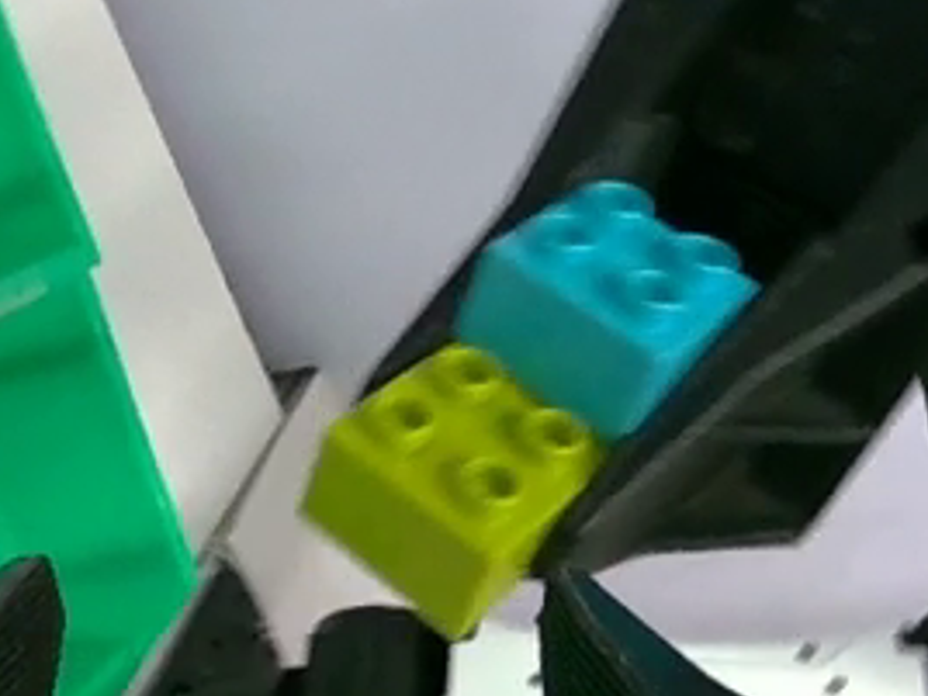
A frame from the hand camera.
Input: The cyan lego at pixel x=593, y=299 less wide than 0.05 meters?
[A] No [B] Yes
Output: B
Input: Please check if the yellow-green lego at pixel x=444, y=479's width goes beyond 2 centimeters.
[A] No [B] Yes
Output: B
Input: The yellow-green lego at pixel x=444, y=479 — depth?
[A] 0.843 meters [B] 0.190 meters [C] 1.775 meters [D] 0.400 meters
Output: B
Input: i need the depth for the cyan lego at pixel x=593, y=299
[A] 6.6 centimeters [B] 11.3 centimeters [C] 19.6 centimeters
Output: C
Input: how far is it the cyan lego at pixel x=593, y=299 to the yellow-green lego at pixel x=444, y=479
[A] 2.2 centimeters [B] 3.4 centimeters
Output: B
